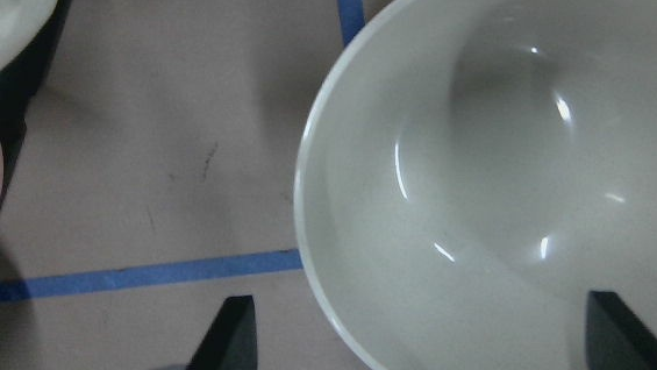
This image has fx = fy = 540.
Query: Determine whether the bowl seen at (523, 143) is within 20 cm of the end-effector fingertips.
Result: Yes
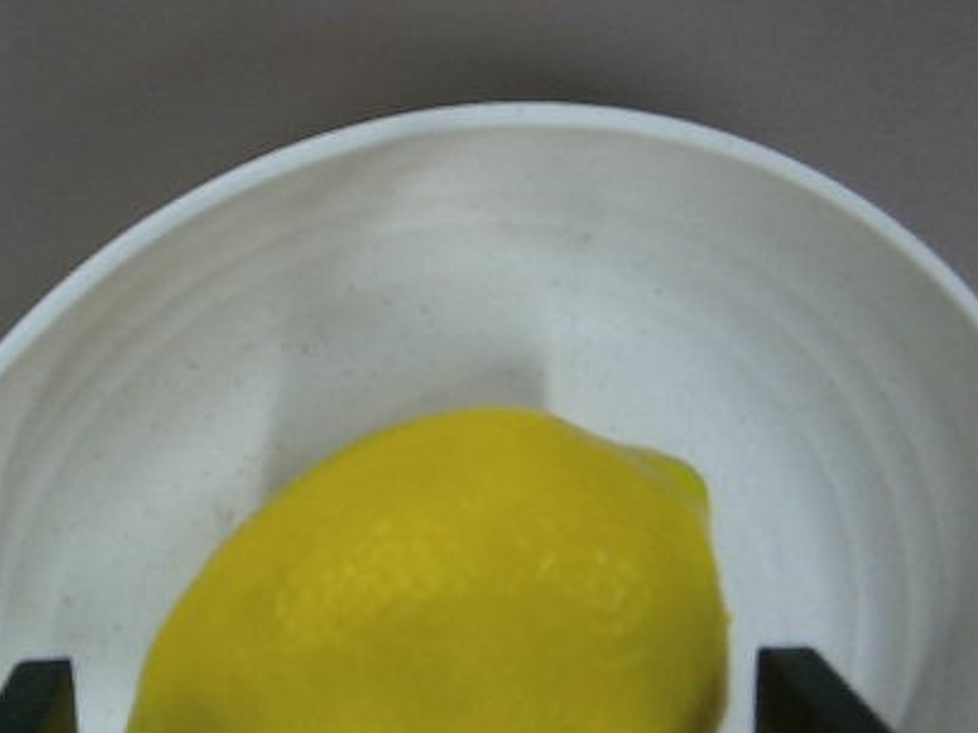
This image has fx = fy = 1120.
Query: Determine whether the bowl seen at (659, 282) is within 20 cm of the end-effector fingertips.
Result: Yes
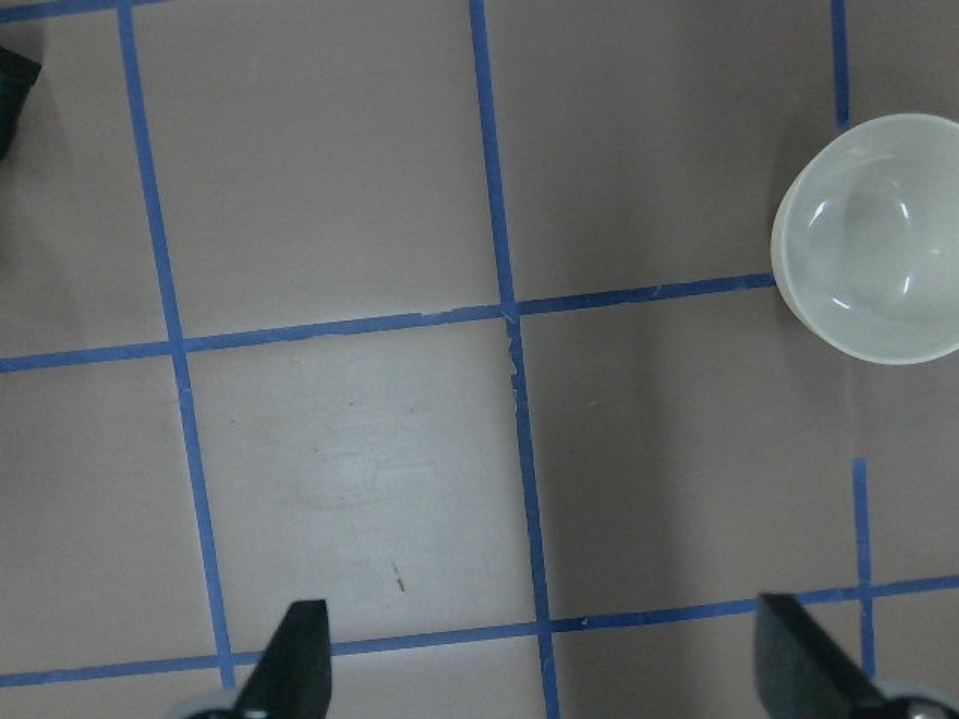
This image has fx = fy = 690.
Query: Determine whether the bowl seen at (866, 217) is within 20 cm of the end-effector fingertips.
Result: No
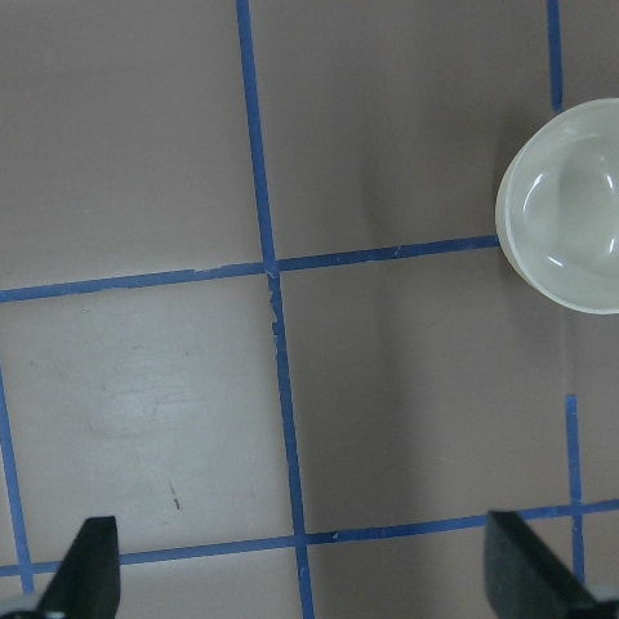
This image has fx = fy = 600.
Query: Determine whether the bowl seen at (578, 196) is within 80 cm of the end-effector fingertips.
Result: Yes
